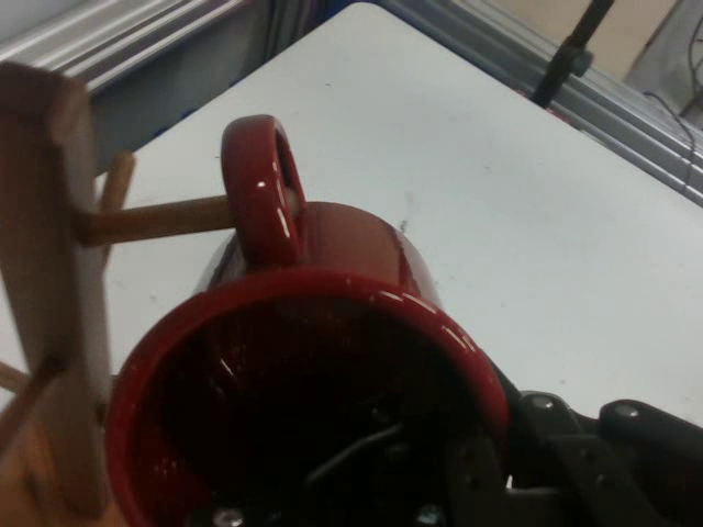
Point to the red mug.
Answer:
[352,258]

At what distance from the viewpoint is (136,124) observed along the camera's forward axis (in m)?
0.94

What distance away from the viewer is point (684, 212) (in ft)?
2.38

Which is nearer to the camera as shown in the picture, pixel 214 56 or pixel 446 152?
pixel 446 152

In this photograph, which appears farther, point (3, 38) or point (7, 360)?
point (3, 38)

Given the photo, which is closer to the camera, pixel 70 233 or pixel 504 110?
pixel 70 233

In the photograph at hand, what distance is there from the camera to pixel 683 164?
885 millimetres

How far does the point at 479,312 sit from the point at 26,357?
0.41 m

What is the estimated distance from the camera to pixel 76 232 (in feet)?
0.55

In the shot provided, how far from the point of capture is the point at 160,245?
524mm

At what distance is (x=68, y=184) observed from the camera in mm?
152

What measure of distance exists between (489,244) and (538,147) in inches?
6.66

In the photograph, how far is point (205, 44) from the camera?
989 mm

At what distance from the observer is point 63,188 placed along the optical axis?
0.15 metres

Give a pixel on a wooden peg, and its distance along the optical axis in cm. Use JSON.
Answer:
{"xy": [154, 220], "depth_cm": 17.3}

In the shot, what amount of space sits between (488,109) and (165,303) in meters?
0.43

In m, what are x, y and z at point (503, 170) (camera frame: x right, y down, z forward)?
(0.157, -0.095, 0.689)

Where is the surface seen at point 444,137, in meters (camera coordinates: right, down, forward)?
(0.096, -0.131, 0.694)

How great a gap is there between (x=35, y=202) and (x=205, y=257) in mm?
376
